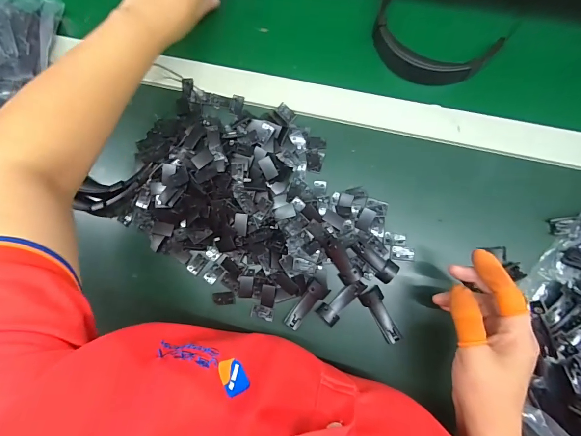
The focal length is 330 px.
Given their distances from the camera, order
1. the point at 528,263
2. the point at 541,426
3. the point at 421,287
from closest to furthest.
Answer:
the point at 541,426, the point at 528,263, the point at 421,287

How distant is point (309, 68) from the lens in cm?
54.1

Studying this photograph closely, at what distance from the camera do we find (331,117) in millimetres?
408

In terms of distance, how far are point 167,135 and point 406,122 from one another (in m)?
0.295

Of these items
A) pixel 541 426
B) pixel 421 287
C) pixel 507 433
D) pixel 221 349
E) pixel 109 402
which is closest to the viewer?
pixel 109 402

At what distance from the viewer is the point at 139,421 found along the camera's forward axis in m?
0.161

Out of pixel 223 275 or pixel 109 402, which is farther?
pixel 223 275

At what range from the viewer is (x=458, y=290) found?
315 millimetres

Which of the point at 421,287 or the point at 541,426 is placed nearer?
the point at 541,426

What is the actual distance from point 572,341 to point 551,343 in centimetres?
2.1

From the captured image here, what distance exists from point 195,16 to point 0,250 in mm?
331

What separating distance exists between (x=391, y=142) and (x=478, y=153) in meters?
0.097

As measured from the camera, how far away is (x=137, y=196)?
0.394 metres

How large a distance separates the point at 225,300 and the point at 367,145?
256 mm

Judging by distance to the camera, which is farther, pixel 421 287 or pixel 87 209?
pixel 421 287

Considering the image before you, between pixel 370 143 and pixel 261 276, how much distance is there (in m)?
0.211

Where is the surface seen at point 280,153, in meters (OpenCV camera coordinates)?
(-0.014, -0.077, 0.398)

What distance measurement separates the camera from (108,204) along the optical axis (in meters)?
0.380

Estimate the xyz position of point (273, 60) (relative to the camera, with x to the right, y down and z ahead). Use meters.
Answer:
(-0.029, -0.246, 0.515)

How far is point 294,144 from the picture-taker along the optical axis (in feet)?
1.321

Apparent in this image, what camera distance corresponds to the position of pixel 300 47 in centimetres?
51.7

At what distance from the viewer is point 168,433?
0.167m

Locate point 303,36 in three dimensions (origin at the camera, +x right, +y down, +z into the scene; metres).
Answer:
(0.018, -0.278, 0.509)
